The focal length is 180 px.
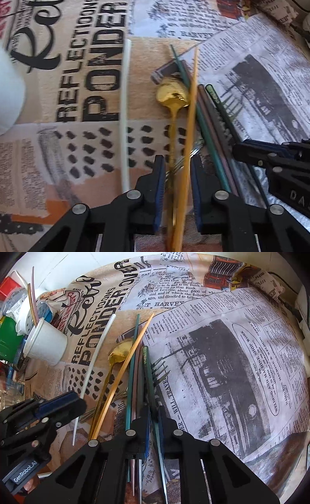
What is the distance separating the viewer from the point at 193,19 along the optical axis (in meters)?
0.225

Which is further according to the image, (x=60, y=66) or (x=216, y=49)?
(x=216, y=49)

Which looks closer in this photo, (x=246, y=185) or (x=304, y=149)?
(x=304, y=149)

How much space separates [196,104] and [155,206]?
0.407 ft

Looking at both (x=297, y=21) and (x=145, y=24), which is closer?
(x=145, y=24)

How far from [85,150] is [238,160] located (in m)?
0.144

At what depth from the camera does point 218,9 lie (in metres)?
0.249

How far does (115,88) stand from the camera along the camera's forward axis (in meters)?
0.177

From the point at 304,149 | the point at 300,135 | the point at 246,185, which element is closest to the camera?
the point at 304,149

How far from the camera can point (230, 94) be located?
19.2 cm

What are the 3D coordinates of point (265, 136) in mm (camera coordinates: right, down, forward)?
(128, 13, 181)

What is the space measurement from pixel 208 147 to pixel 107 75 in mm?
128

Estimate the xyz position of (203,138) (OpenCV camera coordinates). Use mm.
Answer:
(47, 12, 172)

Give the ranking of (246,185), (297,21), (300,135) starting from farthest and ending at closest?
(297,21) > (300,135) > (246,185)

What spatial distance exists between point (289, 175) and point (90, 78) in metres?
0.196

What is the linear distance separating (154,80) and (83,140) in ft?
0.306

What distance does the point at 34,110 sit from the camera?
0.520ft

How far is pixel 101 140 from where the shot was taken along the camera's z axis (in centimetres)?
16.0

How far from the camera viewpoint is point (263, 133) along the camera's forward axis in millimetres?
182

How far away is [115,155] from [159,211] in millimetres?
88

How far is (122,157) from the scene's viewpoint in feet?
0.513

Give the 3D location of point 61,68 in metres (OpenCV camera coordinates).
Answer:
(-0.109, -0.062, 0.177)

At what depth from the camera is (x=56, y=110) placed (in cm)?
16.2
